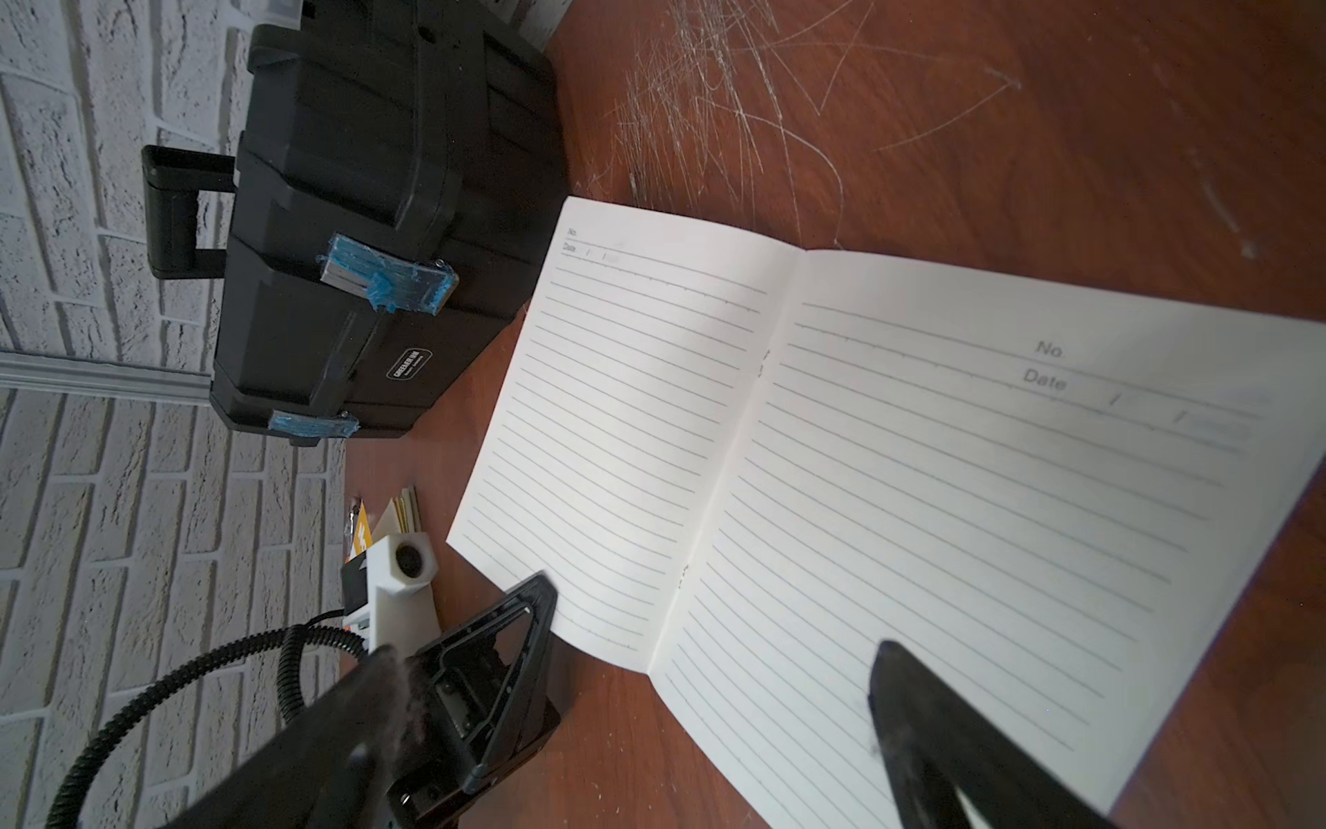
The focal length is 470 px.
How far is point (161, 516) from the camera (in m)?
0.69
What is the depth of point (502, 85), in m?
0.33
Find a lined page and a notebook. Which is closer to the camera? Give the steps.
Lined page: at (660, 291), depth ~ 22.7 cm
Notebook: at (808, 453), depth ~ 18.2 cm
Compare the depths: 18.2 < 22.7
Closer: notebook
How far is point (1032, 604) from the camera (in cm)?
13.0
